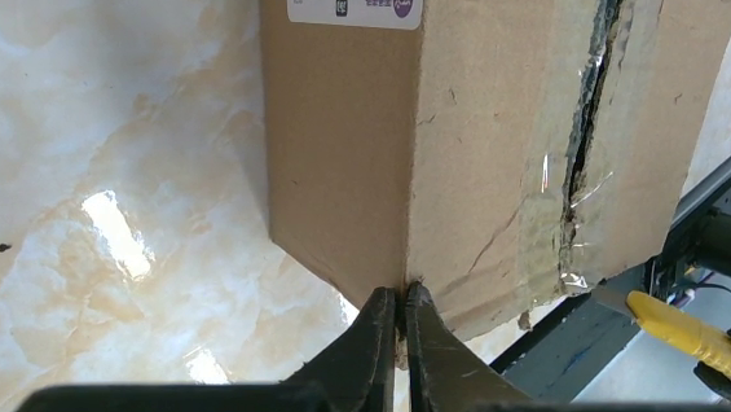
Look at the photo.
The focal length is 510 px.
If the hand keeps moving straight where it points, how far until the fingertips are level with the yellow utility knife at (707, 343) (centimeters)? Format: JSON
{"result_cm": 1.2}
How far do I need to slide sideways to line up with the yellow utility knife at (707, 343) (centimeters)? Format: JSON Count right as positive.
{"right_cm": 11.8}
